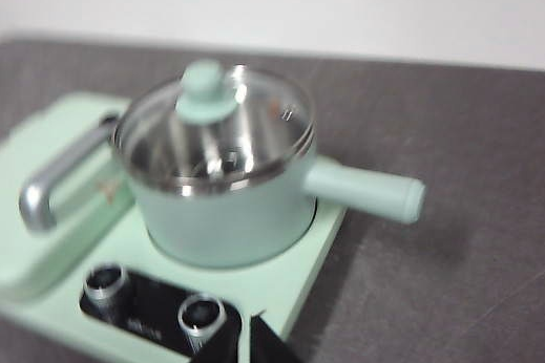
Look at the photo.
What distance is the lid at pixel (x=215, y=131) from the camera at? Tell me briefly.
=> Looks like 34.4cm.
